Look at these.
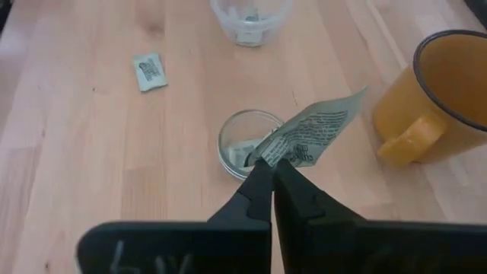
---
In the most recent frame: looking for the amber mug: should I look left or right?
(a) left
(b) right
b

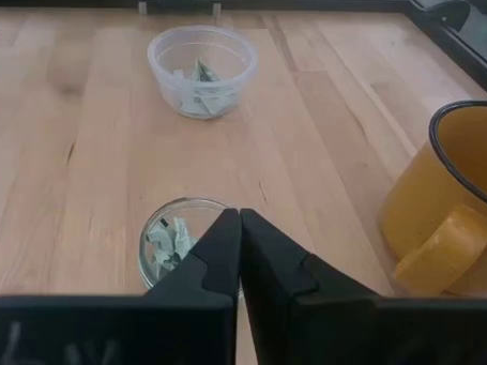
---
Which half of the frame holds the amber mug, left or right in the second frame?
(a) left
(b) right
b

